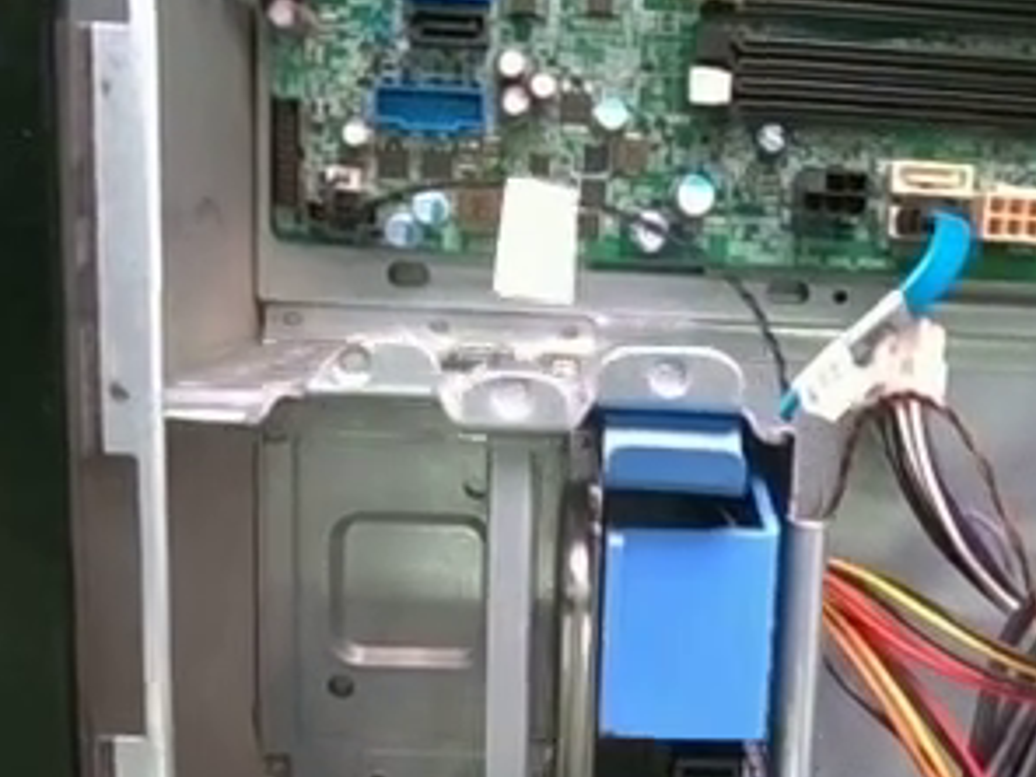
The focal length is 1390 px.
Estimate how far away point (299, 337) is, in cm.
29.8
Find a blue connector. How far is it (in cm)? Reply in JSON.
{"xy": [404, 110], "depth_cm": 28.8}
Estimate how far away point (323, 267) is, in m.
0.30
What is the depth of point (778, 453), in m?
0.18
